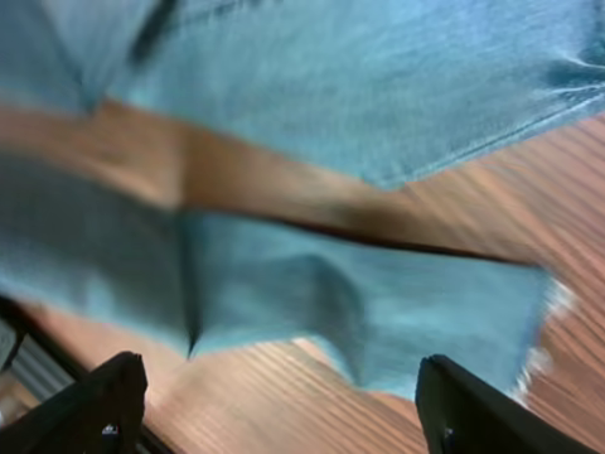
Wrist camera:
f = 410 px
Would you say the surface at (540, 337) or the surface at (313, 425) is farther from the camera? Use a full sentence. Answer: Comparing how far the surface at (540, 337) and the surface at (313, 425) are from the camera, the farther is the surface at (313, 425).
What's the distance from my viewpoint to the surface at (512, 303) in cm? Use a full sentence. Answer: The distance between the lens and the surface at (512, 303) is 26.9 centimeters.
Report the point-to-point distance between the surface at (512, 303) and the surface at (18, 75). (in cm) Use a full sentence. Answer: Measured point to point, the surface at (512, 303) and the surface at (18, 75) are 40.4 centimeters apart.
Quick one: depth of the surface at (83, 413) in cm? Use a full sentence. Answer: From the viewpoint of this photo, the surface at (83, 413) is 6.6 centimeters away.
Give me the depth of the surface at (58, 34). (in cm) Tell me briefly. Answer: The surface at (58, 34) is at a depth of 29.8 centimeters.
